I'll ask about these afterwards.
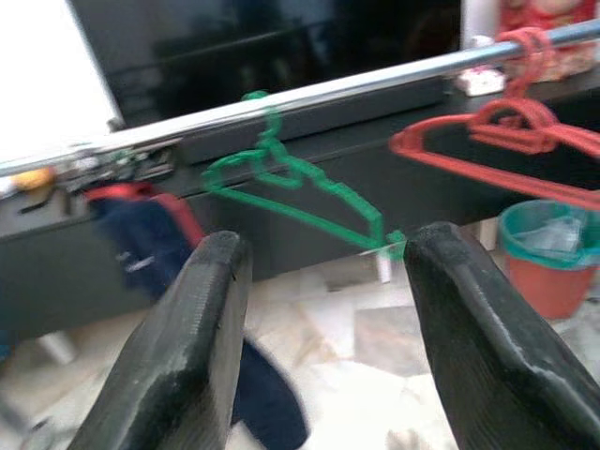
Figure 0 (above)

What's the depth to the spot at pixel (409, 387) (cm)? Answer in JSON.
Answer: {"answer_cm": 96.7}
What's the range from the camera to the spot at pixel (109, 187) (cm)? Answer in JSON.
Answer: {"answer_cm": 47.6}
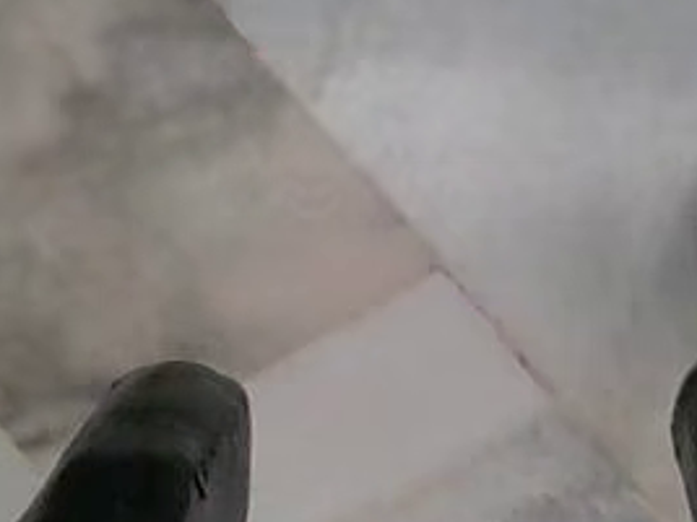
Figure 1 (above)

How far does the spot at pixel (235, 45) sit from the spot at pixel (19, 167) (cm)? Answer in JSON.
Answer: {"answer_cm": 16.7}
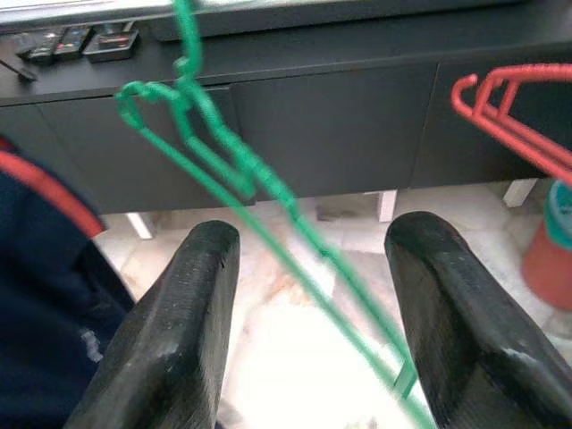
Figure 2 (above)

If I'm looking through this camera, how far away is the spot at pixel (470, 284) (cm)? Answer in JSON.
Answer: {"answer_cm": 6.6}
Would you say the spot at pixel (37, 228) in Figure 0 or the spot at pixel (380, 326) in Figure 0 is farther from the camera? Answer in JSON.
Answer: {"answer": "spot at pixel (380, 326) in Figure 0"}
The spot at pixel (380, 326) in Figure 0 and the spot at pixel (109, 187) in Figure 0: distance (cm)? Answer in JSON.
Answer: {"answer_cm": 87.6}
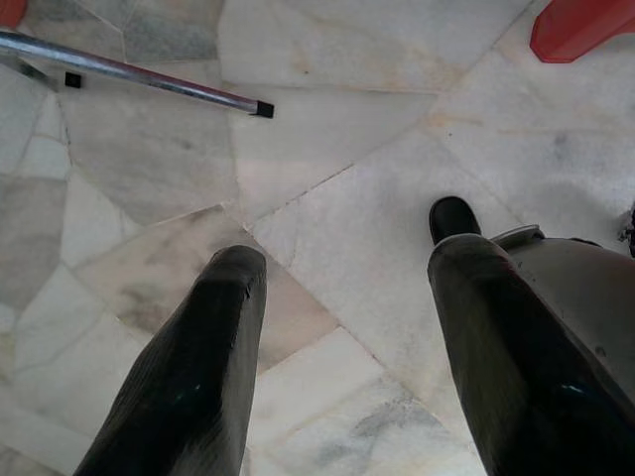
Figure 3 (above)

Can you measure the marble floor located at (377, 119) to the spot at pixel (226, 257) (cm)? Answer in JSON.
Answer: {"answer_cm": 58.8}
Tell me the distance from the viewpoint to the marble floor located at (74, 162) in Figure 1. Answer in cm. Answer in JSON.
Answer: {"answer_cm": 69.9}
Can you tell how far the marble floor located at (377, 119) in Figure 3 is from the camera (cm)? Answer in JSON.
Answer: {"answer_cm": 63.5}
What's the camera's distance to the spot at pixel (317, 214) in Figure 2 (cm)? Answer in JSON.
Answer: {"answer_cm": 110.8}
